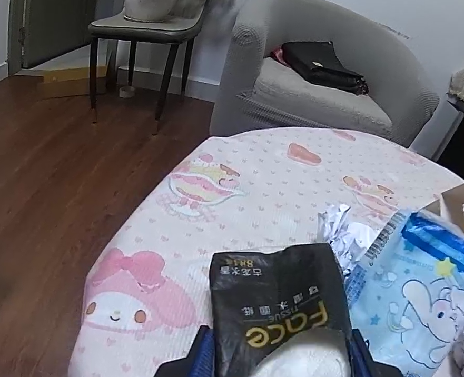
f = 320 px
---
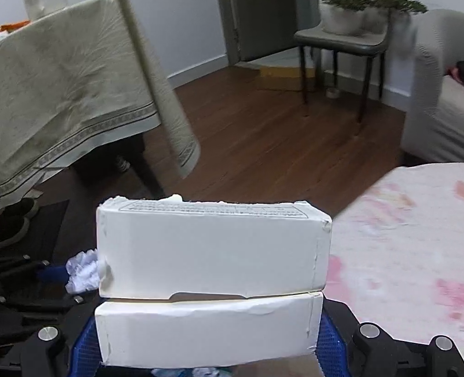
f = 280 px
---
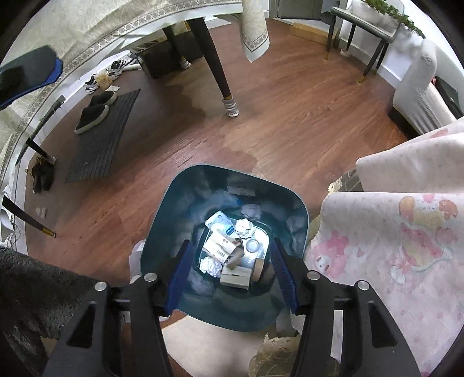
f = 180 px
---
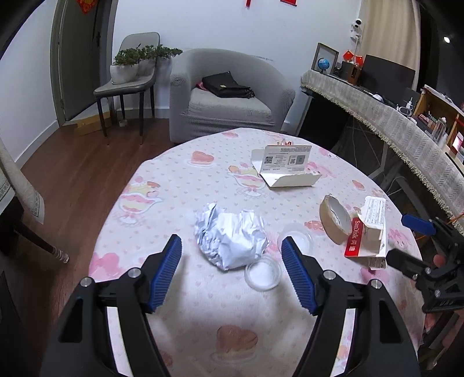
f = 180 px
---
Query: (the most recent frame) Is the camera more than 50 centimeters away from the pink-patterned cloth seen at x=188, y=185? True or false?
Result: False
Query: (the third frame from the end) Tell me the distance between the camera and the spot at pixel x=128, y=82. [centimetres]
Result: 46.8 centimeters
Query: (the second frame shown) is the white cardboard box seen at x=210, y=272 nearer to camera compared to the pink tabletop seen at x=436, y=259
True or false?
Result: True
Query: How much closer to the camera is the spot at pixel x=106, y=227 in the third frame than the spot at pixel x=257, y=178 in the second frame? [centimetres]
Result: 50.1 centimeters
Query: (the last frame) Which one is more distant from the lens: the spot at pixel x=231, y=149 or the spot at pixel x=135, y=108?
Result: The spot at pixel x=135, y=108
